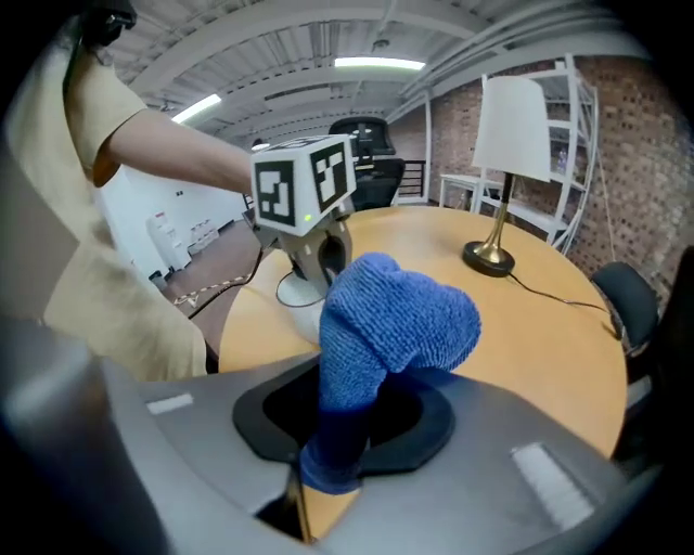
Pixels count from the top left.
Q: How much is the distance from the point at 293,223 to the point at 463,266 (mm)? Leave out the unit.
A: 376
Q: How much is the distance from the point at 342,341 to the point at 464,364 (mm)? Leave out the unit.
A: 207
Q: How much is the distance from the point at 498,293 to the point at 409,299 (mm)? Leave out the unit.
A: 326
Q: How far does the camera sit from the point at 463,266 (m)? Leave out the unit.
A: 0.334
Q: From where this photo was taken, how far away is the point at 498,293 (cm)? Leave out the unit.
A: 25.3
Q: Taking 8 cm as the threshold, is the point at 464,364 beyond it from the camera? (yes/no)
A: Yes
